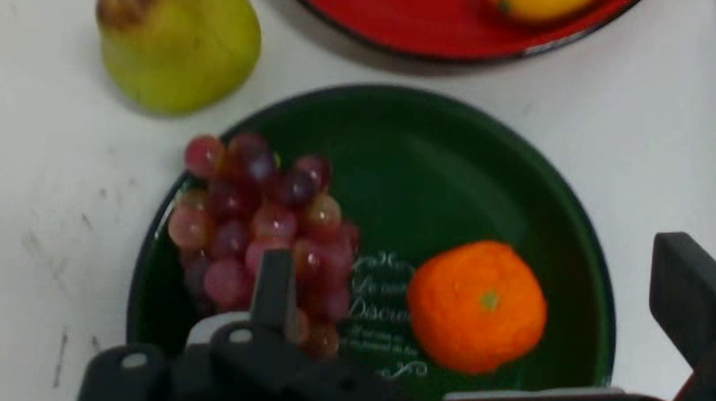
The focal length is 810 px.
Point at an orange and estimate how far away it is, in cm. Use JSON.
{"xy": [478, 306], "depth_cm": 34.8}
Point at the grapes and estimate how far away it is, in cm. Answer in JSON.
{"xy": [258, 231], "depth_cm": 35.6}
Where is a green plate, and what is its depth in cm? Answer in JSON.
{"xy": [444, 158], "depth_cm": 40.9}
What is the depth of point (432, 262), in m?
0.37
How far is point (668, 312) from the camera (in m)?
0.18
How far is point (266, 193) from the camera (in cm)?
36.9
